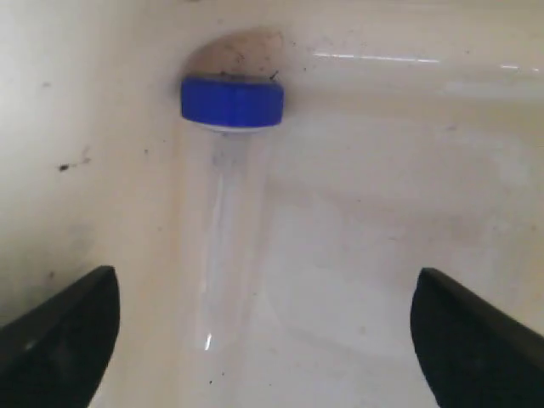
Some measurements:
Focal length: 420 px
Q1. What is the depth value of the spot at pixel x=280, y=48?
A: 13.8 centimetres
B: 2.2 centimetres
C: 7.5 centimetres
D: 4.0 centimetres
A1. A

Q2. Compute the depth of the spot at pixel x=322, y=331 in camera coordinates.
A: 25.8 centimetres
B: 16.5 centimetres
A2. B

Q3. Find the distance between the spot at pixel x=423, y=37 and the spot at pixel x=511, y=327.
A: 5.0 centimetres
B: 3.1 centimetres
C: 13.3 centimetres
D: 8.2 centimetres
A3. D

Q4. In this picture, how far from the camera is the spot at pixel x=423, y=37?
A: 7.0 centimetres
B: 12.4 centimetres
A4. B

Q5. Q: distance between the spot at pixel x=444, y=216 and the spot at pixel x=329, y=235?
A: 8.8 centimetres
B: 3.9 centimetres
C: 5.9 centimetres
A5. B

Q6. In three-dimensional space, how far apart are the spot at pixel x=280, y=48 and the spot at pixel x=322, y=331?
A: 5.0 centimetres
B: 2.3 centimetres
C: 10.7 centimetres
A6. C

